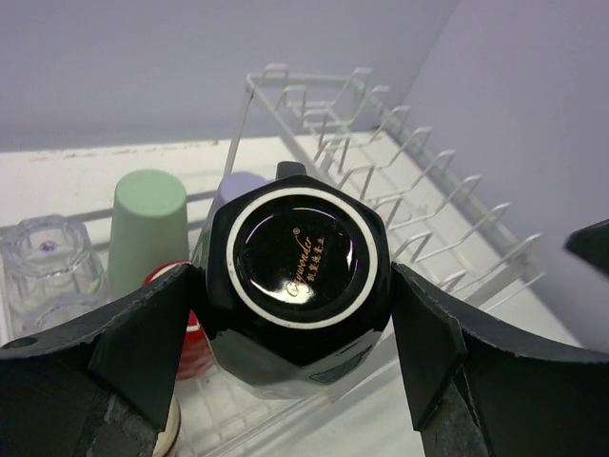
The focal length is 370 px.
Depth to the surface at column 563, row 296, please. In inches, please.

~27.8 inches.

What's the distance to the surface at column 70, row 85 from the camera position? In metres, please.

~0.525 metres.

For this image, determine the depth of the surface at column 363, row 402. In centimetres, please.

~45.4 centimetres.

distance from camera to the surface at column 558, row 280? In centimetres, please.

~70.9 centimetres.

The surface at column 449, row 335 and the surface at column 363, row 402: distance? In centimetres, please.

~40.6 centimetres.

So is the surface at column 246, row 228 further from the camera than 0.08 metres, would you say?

Yes.

